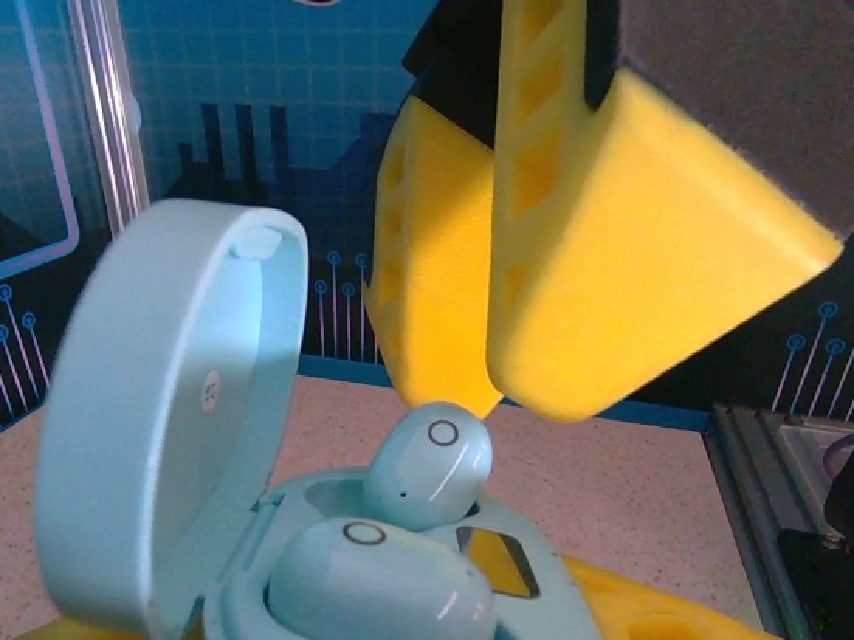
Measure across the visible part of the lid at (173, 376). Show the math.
Actual span: about 4.5 cm
Endpoints: (118, 628), (211, 203)
Span in the image = sqrt((211 - 118)^2 + (628 - 203)^2) = 435 px
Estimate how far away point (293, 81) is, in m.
0.652
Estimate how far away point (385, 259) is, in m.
0.124
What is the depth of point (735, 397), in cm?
66.6
